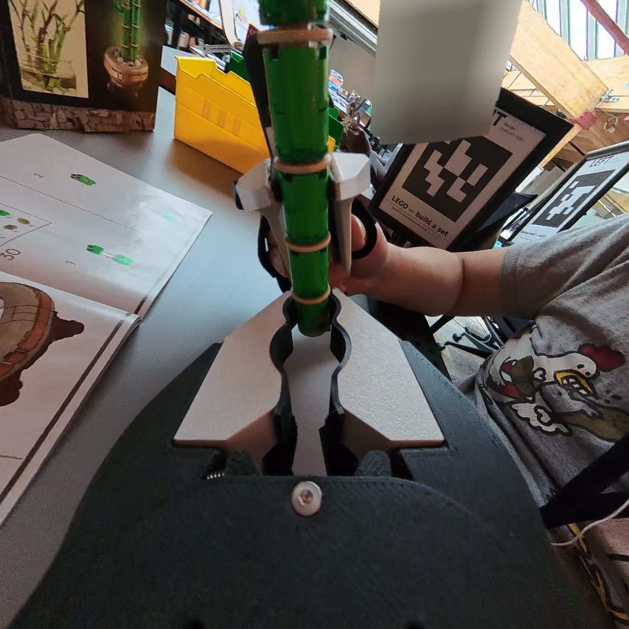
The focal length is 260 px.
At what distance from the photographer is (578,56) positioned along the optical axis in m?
4.280

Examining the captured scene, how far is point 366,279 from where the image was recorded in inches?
10.93

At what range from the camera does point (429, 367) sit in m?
0.084

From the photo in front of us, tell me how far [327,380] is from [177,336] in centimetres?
12.9

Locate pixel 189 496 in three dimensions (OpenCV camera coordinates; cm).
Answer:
(-2.4, 3.5, 5.1)

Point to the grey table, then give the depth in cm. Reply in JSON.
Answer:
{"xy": [211, 272], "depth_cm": 25.7}

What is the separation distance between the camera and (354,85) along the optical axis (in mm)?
4994

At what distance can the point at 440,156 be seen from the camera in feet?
1.860

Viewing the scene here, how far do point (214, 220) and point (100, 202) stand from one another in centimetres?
10.9

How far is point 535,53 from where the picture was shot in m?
4.322

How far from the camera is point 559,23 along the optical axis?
435.2 centimetres

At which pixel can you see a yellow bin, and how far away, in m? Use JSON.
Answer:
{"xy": [218, 115], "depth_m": 0.405}

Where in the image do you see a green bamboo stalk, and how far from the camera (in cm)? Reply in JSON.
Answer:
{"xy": [299, 102], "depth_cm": 6.7}

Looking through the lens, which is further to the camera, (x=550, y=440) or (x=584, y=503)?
(x=550, y=440)

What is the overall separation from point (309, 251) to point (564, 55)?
7.176 meters

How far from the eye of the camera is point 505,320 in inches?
53.27

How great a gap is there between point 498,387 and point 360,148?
0.961m

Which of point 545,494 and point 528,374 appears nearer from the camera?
point 545,494

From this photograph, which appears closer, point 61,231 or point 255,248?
point 61,231

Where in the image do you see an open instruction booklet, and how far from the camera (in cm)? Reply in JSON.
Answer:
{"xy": [85, 221], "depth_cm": 22.1}

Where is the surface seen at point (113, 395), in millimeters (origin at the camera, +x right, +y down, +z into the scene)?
(-114, 46, 149)
